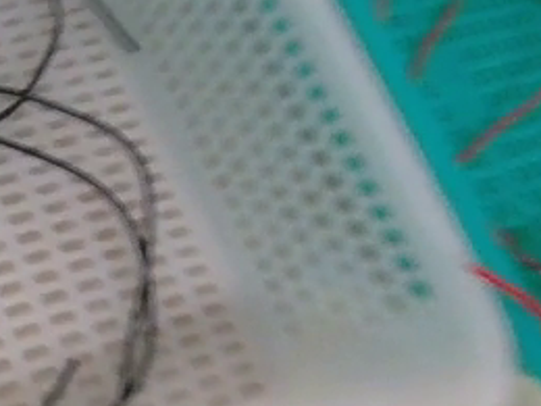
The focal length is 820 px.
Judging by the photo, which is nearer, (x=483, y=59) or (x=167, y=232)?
(x=167, y=232)

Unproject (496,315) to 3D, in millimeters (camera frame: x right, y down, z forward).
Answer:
(76, 38, 285)

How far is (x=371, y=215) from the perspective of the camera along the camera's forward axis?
0.309 meters

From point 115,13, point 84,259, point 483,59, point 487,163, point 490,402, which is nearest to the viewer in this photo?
point 490,402

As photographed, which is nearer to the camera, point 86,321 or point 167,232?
point 86,321

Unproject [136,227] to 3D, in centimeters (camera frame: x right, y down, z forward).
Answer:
(-5.9, 1.1, 35.8)

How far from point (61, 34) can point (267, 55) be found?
0.369 ft

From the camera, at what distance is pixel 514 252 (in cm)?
43.1

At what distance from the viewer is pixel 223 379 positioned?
34.5 cm

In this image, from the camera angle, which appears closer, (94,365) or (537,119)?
(94,365)

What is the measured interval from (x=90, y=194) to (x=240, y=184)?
0.066 meters

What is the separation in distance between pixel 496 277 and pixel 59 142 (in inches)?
7.64

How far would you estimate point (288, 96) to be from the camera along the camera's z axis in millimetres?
328

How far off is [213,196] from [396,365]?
115mm

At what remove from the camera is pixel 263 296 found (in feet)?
1.168

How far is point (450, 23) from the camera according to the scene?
19.17 inches

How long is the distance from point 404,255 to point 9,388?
0.159 m

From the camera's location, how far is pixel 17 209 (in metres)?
0.341

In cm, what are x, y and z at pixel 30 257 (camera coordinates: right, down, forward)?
(-10.1, 2.3, 33.4)

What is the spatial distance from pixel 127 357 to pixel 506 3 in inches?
12.84

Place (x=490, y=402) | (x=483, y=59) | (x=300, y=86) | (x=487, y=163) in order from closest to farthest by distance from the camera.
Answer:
(x=490, y=402) → (x=300, y=86) → (x=487, y=163) → (x=483, y=59)

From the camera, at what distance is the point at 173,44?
1.215 ft

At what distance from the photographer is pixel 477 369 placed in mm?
277
